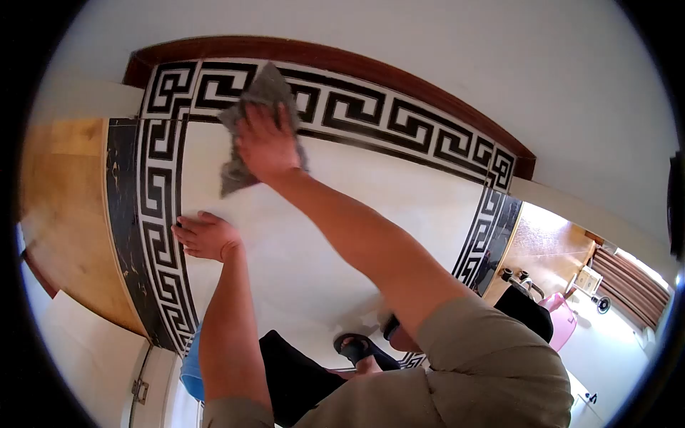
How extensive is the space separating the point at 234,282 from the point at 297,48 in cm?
40.8

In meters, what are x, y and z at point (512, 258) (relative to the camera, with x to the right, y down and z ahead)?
(0.747, 0.237, 0.796)

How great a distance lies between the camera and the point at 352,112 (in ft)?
1.34

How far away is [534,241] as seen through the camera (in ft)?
2.67

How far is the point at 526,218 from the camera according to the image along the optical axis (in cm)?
71.6

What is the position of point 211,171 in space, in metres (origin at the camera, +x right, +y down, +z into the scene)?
(-0.278, -0.071, 0.366)

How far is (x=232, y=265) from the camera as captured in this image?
1.122 ft

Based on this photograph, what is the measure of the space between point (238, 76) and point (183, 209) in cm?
30.0

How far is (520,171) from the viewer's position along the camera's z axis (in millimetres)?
577

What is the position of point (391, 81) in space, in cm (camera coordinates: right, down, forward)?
(8.2, -25.6, 38.9)

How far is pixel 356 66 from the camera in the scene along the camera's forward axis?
355 millimetres

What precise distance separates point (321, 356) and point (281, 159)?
65.4 centimetres

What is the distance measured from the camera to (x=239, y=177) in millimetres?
396

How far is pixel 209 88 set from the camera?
0.32 metres

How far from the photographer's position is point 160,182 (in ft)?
1.13
